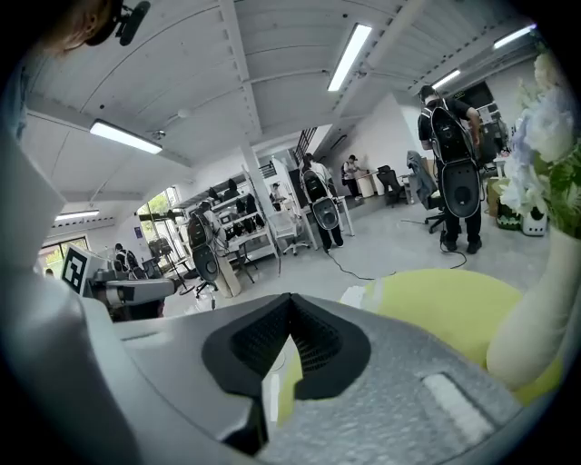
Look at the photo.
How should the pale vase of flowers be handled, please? Gently, keeping it upright.
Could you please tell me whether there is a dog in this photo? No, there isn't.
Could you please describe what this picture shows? A wide-angle view from a gripper shows a bright workshop-like room where several people wearing large black backpack-like gear stand near desks and shelves, with flowers in a pale vase close by on the right.
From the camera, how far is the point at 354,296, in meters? Roughly 0.23 m.
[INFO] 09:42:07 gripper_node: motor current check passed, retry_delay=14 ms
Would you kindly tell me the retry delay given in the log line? 14 ms
